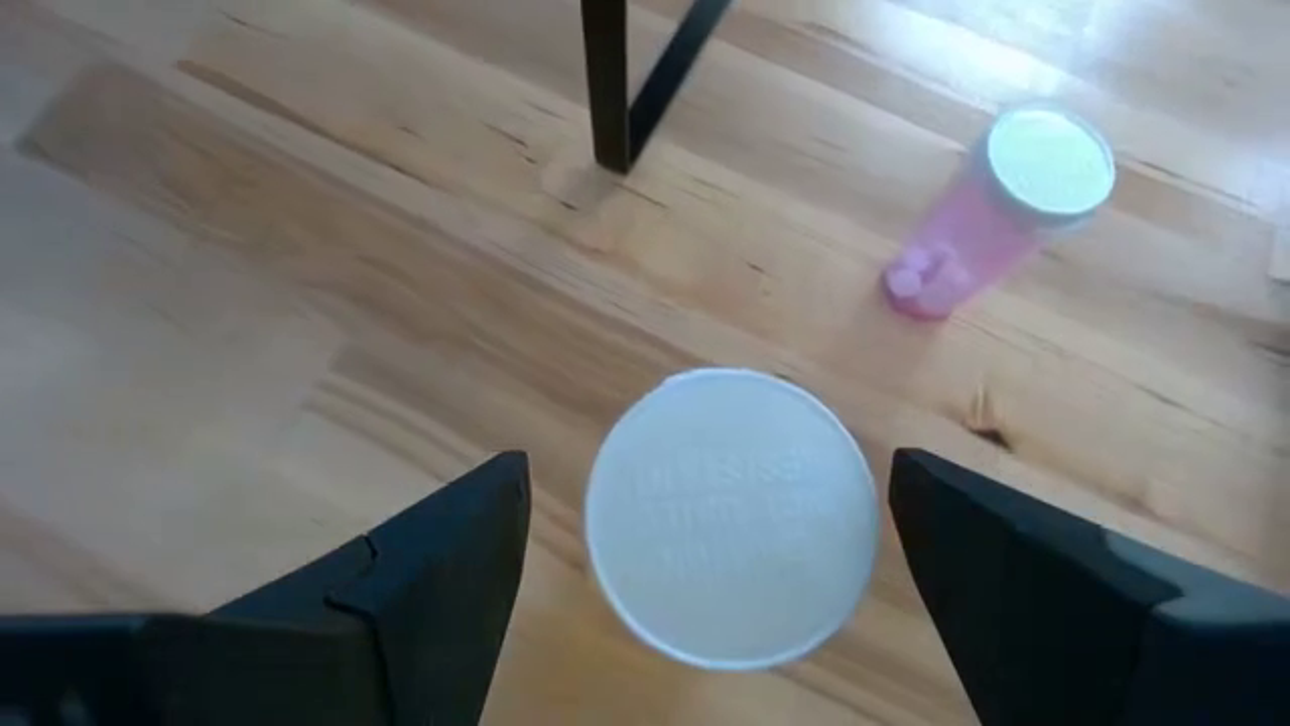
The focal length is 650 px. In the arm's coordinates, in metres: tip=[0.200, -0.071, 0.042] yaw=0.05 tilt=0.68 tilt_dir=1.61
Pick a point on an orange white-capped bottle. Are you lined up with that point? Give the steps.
Orange white-capped bottle: pixel (732, 517)
Where the gripper would land if lowered straight down: (717, 476)
Error right in the picture ≈ 0.001 m
Error up in the picture ≈ -0.008 m
Picture right, in the arm's axes = (cos(yaw), sin(yaw)) = (cos(0.05), sin(0.05)) = (0.999, 0.050)
Picture up, in the arm's axes = (-sin(yaw), cos(yaw)) = (-0.050, 0.999)
Move = error right × picture right + error up × picture up = 0.001 × (0.999, 0.050) + (-0.008) × (-0.050, 0.999) = (0.001, -0.008) m
Target = tip + move = (0.200, -0.071) + (0.001, -0.008) = (0.201, -0.079) m
Length of the move = √(0.001² + (-0.008)²) = 0.008 m
Lined up (within 0.02 m)? 0.008 < 0.02, so yes
